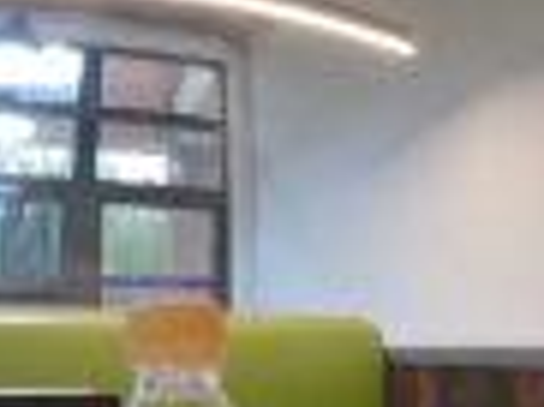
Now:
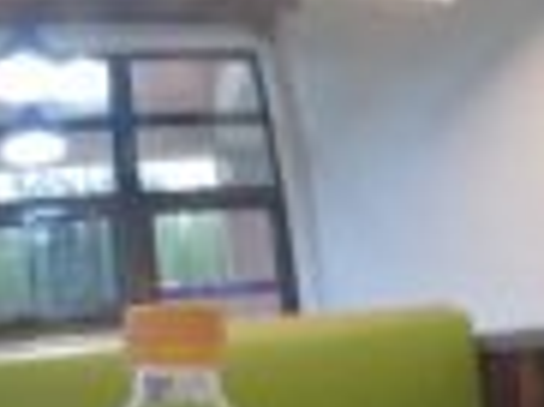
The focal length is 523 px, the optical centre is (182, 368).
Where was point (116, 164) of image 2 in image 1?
[76, 151]
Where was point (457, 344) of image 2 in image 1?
[368, 352]
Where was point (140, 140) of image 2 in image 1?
[102, 131]
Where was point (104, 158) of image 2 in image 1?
[64, 143]
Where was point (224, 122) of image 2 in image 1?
[182, 124]
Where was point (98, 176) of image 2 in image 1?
[55, 159]
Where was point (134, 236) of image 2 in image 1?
[83, 221]
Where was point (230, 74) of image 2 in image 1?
[195, 80]
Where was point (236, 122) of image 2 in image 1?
[193, 126]
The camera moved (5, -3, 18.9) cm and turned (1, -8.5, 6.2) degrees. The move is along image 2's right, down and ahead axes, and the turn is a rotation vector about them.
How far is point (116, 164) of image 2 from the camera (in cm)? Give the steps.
In image 1: (76, 151)
Lens distortion: too large to triangulate
Depth ≈ 299.4 cm
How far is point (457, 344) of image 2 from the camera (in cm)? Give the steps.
In image 1: (368, 352)
Lens distortion: too large to triangulate
Depth ≈ 119.6 cm
